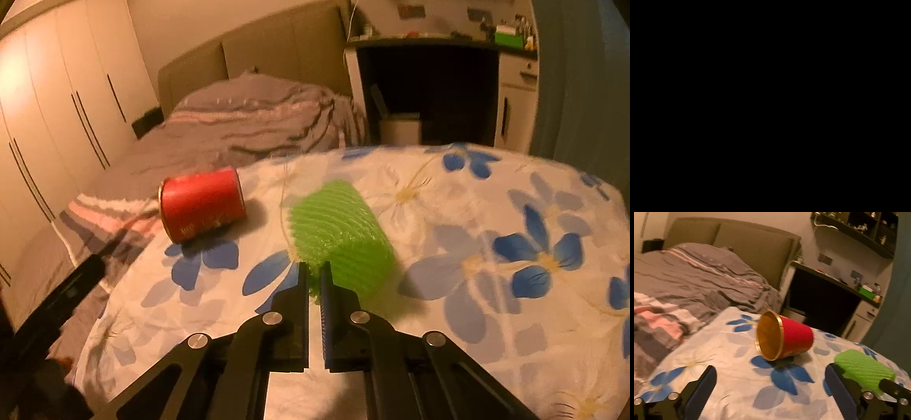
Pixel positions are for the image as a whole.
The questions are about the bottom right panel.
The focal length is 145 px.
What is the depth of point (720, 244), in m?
1.35
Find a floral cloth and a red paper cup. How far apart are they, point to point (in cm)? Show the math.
Floral cloth: pixel (749, 404), depth ≈ 14.5 cm
Red paper cup: pixel (791, 338), depth ≈ 20.4 cm
Offset in the image plane ≈ 9.0 cm
Depth offset = 20.4 − 14.5 = 5.9 cm
Straight-line distance = √(offset in the image plane² + depth offset²) = √(9.0² + 5.9²) = 10.8 cm
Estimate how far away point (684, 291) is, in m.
0.60
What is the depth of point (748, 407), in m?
0.14
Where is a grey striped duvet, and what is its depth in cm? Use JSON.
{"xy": [666, 290], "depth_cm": 55.7}
